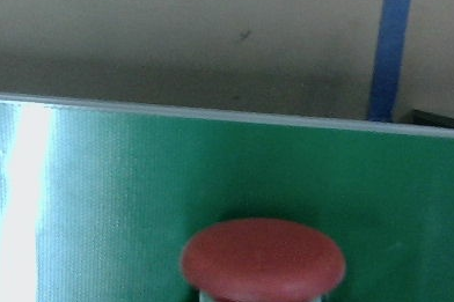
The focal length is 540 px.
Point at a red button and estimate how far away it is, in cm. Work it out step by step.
Pixel: (257, 265)
Opposite edges: (181, 266), (344, 266)
Size in pixels = 344 - 181 = 163 px
Actual size ≈ 4.1 cm
Depth = focal length * actual size / size in pixels = 540 * 4.1 / 163 = 13.6 cm
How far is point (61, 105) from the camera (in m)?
0.15
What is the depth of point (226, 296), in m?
0.13
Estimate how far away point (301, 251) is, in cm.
13.4
